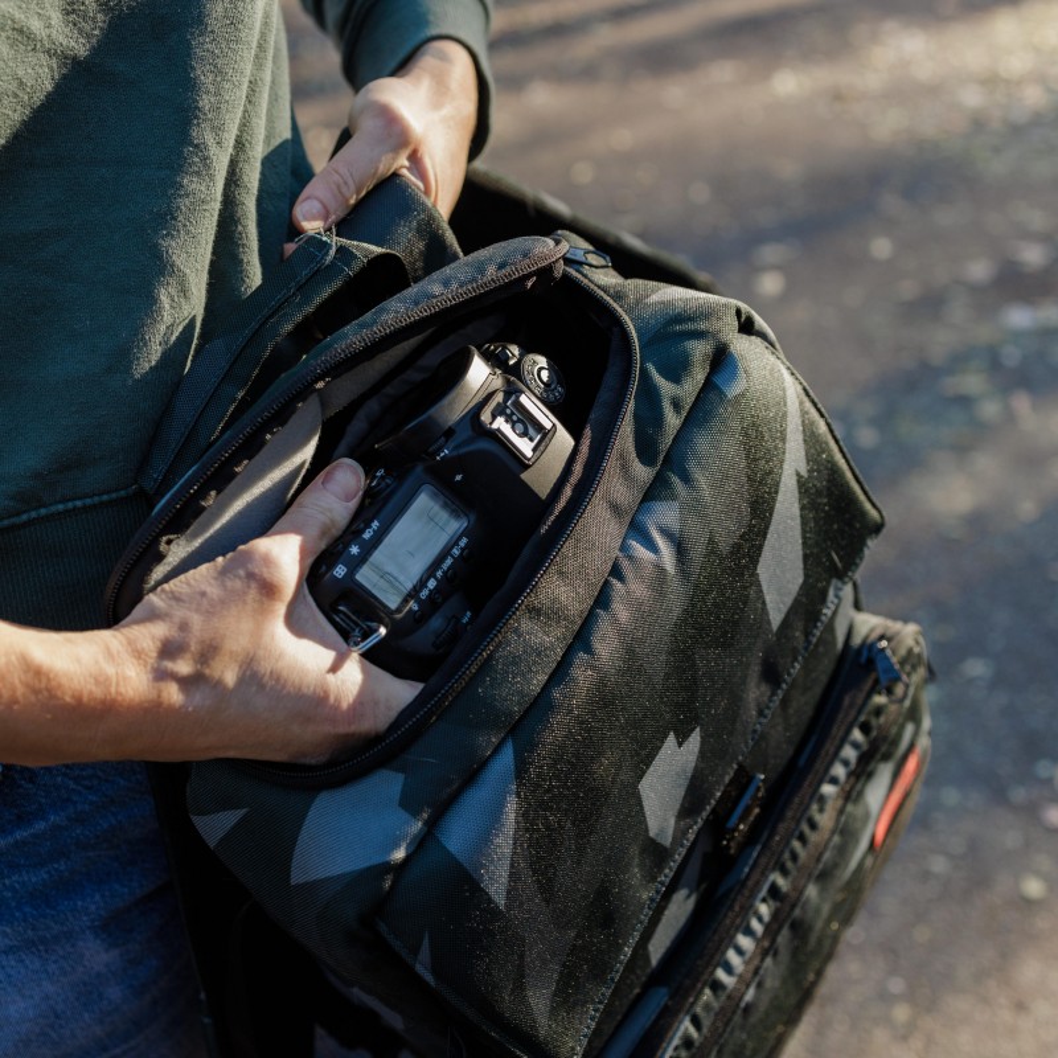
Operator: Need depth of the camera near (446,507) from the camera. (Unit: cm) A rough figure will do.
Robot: approximately 70 cm
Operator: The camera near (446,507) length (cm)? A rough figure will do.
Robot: approximately 14 cm
